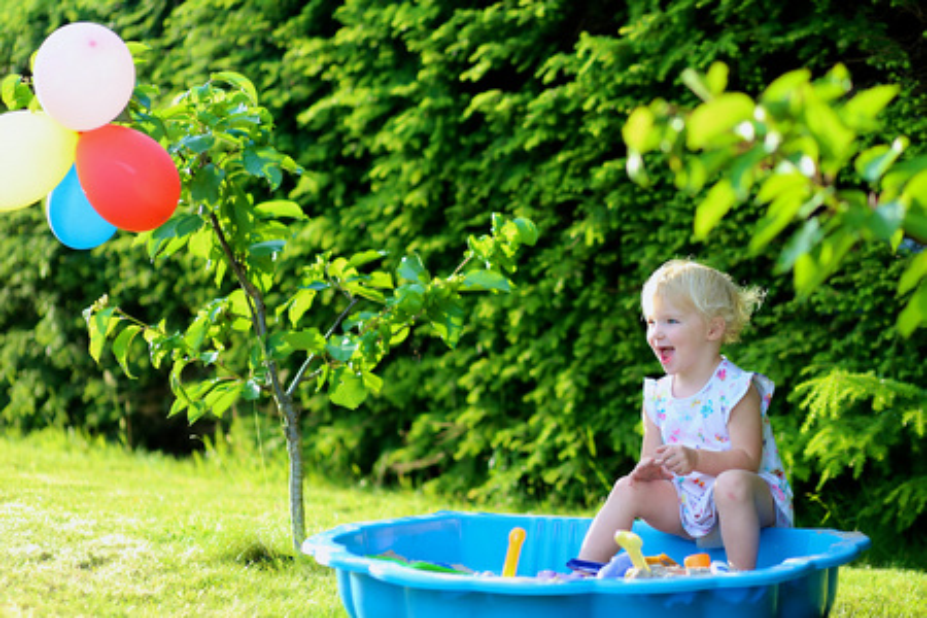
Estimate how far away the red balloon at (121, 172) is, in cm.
293.0
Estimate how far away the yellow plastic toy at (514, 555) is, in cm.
254.7
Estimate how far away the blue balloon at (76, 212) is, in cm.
330.1
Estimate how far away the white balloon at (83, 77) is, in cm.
295.3
